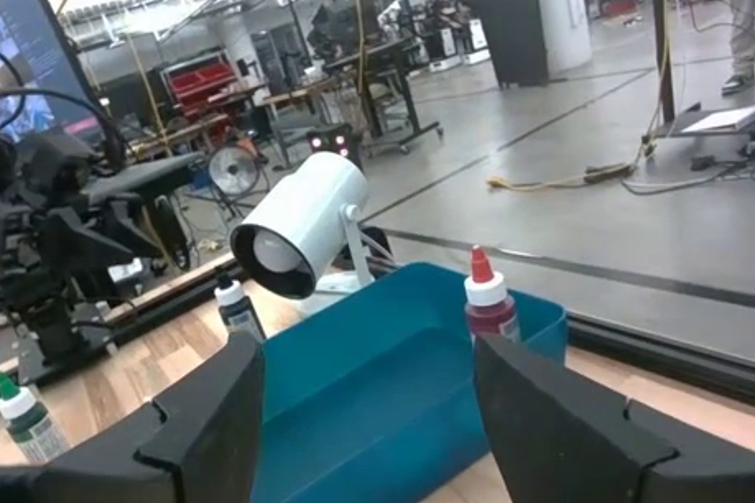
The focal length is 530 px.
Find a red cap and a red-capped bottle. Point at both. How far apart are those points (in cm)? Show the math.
Red cap: pixel (479, 263), depth ≈ 37.4 cm
Red-capped bottle: pixel (490, 304), depth ≈ 37.5 cm
Offset in the image plane ≈ 3.0 cm
Depth offset = 37.5 − 37.4 = 0.1 cm
Straight-line distance = √(offset in the image plane² + depth offset²) = √(3.0² + 0.1²) = 3.0 cm
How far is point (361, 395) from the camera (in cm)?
47.0
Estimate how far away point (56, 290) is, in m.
0.694
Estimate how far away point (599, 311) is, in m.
1.965
